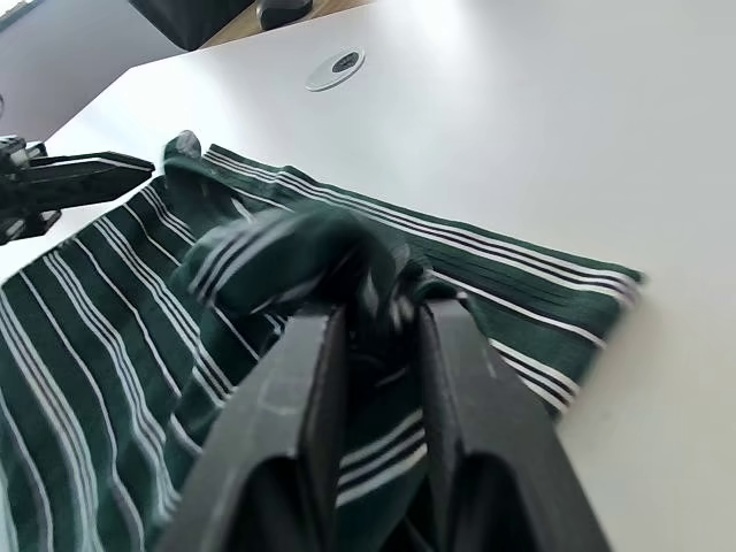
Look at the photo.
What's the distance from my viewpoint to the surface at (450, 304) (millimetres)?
Close to 83 millimetres.
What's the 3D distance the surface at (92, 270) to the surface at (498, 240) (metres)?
~0.273 metres
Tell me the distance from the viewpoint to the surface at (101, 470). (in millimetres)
Around 157 millimetres.
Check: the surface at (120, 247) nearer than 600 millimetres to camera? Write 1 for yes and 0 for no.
1
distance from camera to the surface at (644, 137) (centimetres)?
15.0 centimetres.
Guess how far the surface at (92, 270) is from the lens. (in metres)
The depth is 0.250 metres.
